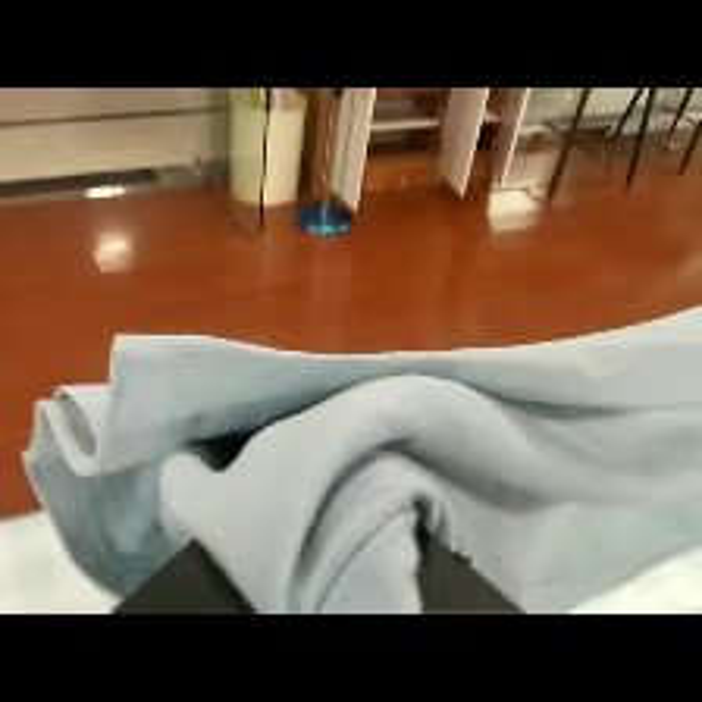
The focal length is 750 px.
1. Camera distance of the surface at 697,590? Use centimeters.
That's 84.6 cm.
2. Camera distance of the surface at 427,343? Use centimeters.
That's 255.4 cm.
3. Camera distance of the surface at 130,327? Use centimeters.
That's 244.8 cm.
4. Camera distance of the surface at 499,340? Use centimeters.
That's 261.2 cm.
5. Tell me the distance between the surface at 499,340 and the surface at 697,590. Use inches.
It's about 71.2 in.
